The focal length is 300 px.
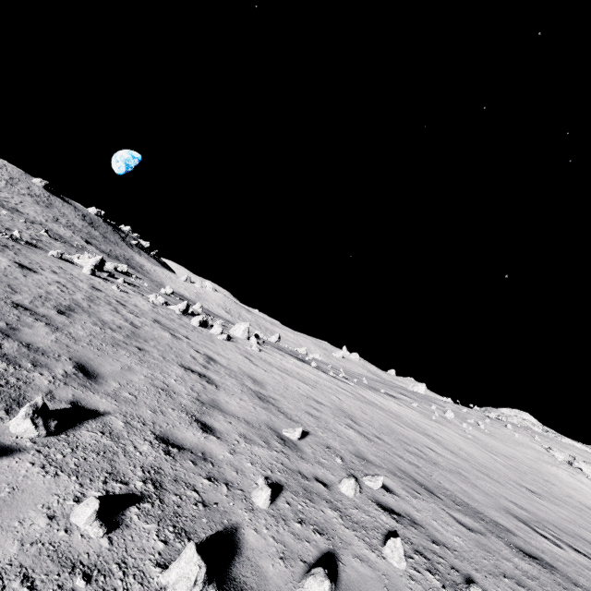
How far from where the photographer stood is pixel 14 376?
416 centimetres

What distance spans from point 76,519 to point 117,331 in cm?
716

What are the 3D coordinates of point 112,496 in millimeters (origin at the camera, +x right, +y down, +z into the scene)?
(-1820, 1994, 2934)

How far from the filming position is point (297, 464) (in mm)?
5543

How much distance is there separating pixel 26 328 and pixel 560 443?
40.2 meters

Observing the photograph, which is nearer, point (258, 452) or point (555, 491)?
point (258, 452)

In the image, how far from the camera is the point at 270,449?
566 centimetres

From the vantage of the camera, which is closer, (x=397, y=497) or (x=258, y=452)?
(x=258, y=452)

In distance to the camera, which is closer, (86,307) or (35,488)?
(35,488)

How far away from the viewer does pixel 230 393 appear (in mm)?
7824

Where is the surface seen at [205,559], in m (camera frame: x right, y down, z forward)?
(-0.83, 2.44, 2.73)

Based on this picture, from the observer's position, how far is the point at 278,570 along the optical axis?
2998 millimetres

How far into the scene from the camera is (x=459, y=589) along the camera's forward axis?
13.5ft

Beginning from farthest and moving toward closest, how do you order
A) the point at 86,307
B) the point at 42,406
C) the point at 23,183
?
the point at 23,183 → the point at 86,307 → the point at 42,406

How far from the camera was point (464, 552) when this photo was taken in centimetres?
525

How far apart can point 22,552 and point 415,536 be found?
5.39 meters

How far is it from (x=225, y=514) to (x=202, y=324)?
1600 cm

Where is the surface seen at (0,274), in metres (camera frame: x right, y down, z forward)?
(-9.04, -0.64, 9.05)

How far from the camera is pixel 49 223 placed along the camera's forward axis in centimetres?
5191

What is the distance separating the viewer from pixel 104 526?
2521mm

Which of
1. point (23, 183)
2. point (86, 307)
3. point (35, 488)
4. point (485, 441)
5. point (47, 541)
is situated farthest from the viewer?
point (23, 183)

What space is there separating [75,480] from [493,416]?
3394 centimetres

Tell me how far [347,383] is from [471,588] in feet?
52.1
